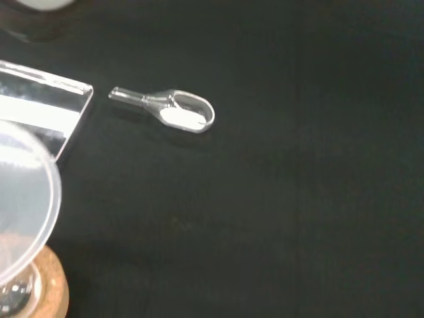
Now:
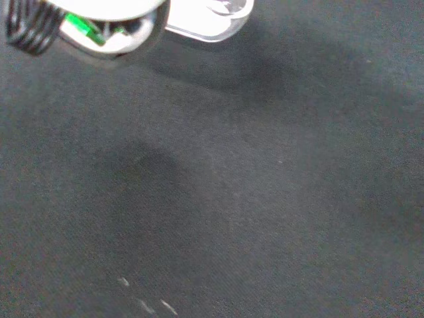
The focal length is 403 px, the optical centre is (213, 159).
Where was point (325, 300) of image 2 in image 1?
[246, 224]
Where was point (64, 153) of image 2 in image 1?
[149, 178]
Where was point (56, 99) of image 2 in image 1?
[143, 158]
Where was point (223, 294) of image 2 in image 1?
[210, 223]
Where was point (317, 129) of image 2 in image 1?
[244, 165]
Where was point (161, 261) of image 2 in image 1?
[188, 213]
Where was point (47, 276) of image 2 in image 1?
[150, 218]
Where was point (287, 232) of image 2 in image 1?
[232, 203]
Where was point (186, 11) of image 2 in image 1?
[189, 120]
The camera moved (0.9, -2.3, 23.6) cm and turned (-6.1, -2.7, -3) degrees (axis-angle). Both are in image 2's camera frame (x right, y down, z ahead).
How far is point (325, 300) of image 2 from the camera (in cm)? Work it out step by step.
Match in image 1: (246, 224)
Lens distortion: small
With the camera's turn undone = (246, 224) rotated by (6.1, 2.7, 3) degrees = (262, 183)
Shift in y = 183 - 300 = -117 px
Pixels from centre = 183 - 159 = 24 px
Depth = (focal length × move down - pixels from centre × move ahead) / shift = (403 × (-2.3) - 24 × 23.6) / (-117) = (-926.9 - 566.4) / (-117) = -1493.3 / (-117) = 12.8 cm
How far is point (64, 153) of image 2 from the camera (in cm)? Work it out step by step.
Match in image 1: (149, 178)
Lens distortion: small
With the camera's turn undone = (149, 178) rotated by (6.1, 2.7, 3) degrees = (169, 132)
Shift in x = 169 - 64 = 105 px
Pixels from centre = 169 - 213 = -44 px
Depth = (focal length × move right - pixels from centre × move ahead) / shift = (403 × 0.9 - (-44) × 23.6) / 105 = (362.7 - (-1038.4)) / 105 = 1401.1 / 105 = 13.3 cm
